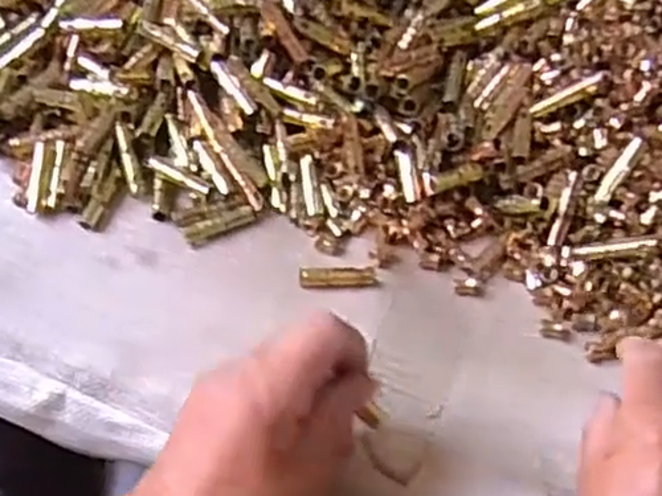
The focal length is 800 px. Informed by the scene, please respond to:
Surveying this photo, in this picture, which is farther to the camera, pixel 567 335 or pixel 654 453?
pixel 567 335

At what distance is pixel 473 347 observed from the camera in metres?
0.400

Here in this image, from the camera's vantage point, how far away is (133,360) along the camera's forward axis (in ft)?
1.271

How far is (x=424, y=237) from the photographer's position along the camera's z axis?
425 mm

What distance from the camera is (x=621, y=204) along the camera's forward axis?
41.0 cm

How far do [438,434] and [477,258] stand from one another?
9.8 cm

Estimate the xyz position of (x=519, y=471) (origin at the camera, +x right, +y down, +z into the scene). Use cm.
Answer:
(8.6, 10.3, 36.1)

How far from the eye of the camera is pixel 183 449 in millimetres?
303

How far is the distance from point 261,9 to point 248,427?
25.0 cm

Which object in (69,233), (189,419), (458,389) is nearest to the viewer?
(189,419)

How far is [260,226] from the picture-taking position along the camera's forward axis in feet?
1.426

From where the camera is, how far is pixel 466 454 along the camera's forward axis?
36.6 centimetres

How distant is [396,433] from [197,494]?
112 mm

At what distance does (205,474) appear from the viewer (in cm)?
29.3

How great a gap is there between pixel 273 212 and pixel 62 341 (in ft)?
0.421

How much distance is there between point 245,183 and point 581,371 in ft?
0.660

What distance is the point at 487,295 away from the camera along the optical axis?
0.415m

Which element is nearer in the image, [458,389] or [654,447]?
[654,447]

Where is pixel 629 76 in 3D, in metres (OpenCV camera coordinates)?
(0.155, -0.089, 0.416)

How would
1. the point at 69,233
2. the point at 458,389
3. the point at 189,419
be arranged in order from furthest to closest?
the point at 69,233 > the point at 458,389 > the point at 189,419

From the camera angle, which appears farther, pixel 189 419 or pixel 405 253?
pixel 405 253

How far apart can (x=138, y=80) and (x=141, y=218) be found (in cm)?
8.1

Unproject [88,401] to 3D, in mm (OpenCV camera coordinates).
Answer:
(-116, 74, 380)
